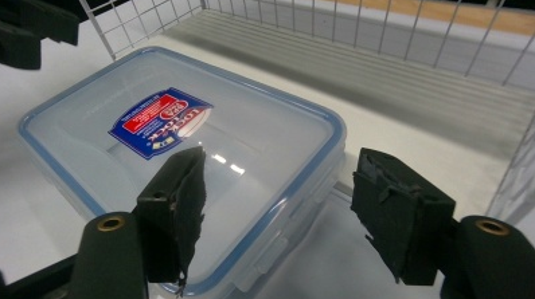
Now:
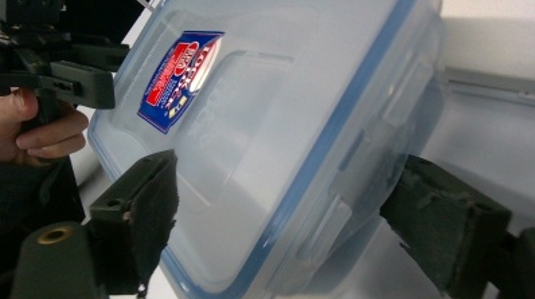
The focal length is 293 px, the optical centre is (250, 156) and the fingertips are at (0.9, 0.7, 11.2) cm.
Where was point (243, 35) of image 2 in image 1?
[224, 115]
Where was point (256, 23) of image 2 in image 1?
[235, 111]
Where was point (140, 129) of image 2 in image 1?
[111, 146]
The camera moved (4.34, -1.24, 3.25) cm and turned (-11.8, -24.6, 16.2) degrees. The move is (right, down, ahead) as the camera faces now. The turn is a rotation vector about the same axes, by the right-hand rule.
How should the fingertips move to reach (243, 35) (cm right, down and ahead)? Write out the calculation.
In image 1: (224, 115)
Lens distortion: small
Without the rotation = (224, 115) rotated by (11.8, 24.6, -16.2) degrees = (333, 38)
Parallax in x = 333 - 243 = 90 px
Pixels from centre = 333 - 250 = 83 px
Depth = (focal length * move right - pixels from centre * move ahead) / parallax = (293 * 4.34 - 83 * 3.25) / 90 = (1271.62 - 269.75) / 90 = 1001.87 / 90 = 11.1 cm
Right of the camera = (x - centre x) * depth / focal length = (243 - 250) * 11.1 / 293 = -0.3 cm
Down from the camera = (y - centre y) * depth / focal length = (35 - 156) * 11.1 / 293 = -4.6 cm
Offset = (right, down, depth) - fingertips = (-0.3, -4.6, 11.1) - (0.9, 0.7, 11.2) = (-1.2, -5.3, -0.1) cm
Is that point where the fingertips would close? no
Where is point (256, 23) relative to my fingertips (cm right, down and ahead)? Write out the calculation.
In image 1: (235, 111)
Lens distortion: small
Without the rotation = (235, 111) rotated by (11.8, 24.6, -16.2) degrees = (344, 29)
Parallax in x = 344 - 256 = 88 px
Pixels from centre = 344 - 250 = 94 px
Depth = (focal length * move right - pixels from centre * move ahead) / parallax = (293 * 4.34 - 94 * 3.25) / 88 = (1271.62 - 305.5) / 88 = 966.12 / 88 = 11.0 cm
Right of the camera = (x - centre x) * depth / focal length = (256 - 250) * 11.0 / 293 = 0.2 cm
Down from the camera = (y - centre y) * depth / focal length = (23 - 156) * 11.0 / 293 = -5.0 cm
Offset = (right, down, depth) - fingertips = (0.2, -5.0, 11.0) - (0.9, 0.7, 11.2) = (-0.7, -5.7, -0.2) cm
Is that point where the fingertips would close? no
